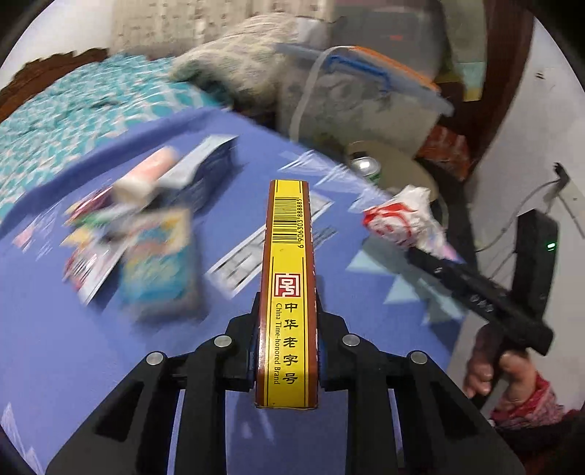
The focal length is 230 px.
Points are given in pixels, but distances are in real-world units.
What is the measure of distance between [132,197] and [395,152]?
545mm

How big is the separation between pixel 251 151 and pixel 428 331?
363 millimetres

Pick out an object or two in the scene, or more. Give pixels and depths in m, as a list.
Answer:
- slim cardboard box (289, 278): 0.099 m

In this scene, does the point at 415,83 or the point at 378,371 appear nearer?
the point at 378,371

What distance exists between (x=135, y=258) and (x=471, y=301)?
263mm

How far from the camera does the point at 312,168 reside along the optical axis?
334 millimetres

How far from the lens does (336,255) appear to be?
23.2cm

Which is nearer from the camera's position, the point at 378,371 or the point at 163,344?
the point at 378,371

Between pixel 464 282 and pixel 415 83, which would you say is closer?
pixel 464 282

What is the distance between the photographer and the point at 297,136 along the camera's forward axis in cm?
45.5

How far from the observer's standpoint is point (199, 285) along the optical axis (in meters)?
0.189

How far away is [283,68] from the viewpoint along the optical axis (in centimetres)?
46.0

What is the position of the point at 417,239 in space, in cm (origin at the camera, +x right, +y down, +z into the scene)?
(12.8, -0.6, 19.3)

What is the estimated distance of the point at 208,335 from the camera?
16.3 centimetres

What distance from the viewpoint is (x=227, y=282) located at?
0.196 meters

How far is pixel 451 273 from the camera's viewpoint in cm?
15.2

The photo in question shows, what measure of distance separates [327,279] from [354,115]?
45.5 centimetres

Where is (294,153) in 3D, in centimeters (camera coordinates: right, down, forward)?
(1.3, -15.7, 36.3)
